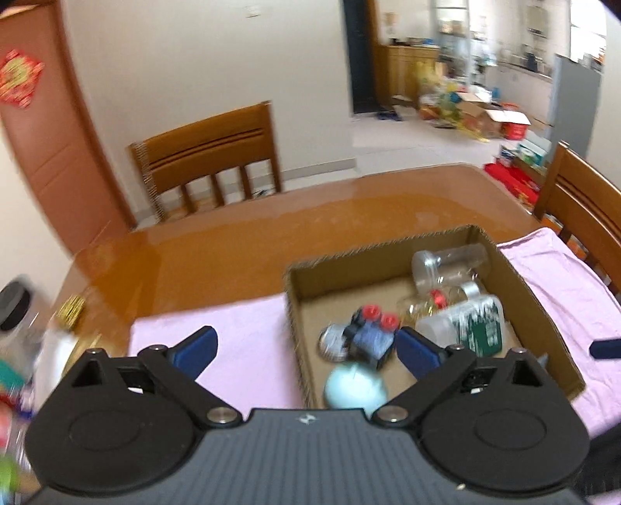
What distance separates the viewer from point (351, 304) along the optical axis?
13.47 inches

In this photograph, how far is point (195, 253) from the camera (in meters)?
0.46

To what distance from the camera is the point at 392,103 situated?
10.408ft

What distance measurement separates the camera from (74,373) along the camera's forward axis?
0.213ft

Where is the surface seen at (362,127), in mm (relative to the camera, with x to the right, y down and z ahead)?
(585, -1429, 2817)

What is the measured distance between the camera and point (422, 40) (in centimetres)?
267.8

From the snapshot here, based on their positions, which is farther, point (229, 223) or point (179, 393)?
point (229, 223)

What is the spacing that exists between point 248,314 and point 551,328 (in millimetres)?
354

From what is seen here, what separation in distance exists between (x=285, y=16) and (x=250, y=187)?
1407mm

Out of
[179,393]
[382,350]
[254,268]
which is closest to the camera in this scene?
[179,393]

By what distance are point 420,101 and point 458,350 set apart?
3869mm

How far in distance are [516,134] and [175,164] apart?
3429 mm

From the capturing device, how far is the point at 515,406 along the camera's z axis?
0.05 m

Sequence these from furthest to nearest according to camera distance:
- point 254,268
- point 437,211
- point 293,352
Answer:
point 437,211, point 254,268, point 293,352

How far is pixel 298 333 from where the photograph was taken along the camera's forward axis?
0.865ft

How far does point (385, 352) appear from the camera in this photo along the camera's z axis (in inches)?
10.01

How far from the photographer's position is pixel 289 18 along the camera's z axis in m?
1.32

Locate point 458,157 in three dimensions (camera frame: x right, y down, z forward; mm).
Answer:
(1326, -904, 2169)

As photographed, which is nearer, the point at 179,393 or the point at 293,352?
the point at 179,393

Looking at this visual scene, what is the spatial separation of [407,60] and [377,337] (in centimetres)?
376.0

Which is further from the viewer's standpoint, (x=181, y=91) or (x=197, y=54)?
(x=181, y=91)

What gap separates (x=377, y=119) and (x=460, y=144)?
1.04 m

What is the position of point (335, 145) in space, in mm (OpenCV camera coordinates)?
(213, -869, 2040)
